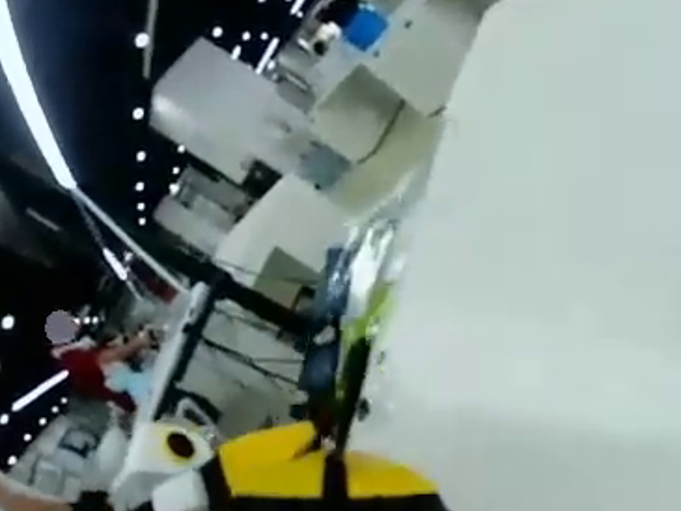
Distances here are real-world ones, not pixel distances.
From pixel (45, 71), how far is pixel (480, 81)? Roughly is fine. Use a full sentence. The distance from pixel (45, 71) to pixel (480, 81) is 3.2 m.
What distance separates pixel (480, 81) from the camera? Roughly is fine. Use a full sentence. In this image, the depth of pixel (480, 81) is roughly 0.6 m.
From this vantage point, how far off is pixel (45, 71)? Roughly is fine. Use a full sentence. The camera sees pixel (45, 71) at a depth of 2.2 m.
If I drew a straight line from pixel (515, 122) to pixel (131, 181), how long would it be? Roughly is fine. Use a full sentence. Going straight from pixel (515, 122) to pixel (131, 181) covers 5.7 m.
Pixel (84, 137) or pixel (583, 64): which one is nearer the camera? Use a full sentence. Of pixel (84, 137) and pixel (583, 64), the lower depth value goes to pixel (583, 64).
What's the depth of pixel (131, 181) in this frame? Roughly is fine. Use a full sentence. In camera coordinates, pixel (131, 181) has a depth of 5.0 m.
Pixel (122, 21) is it farther from camera than pixel (515, 122)? Yes
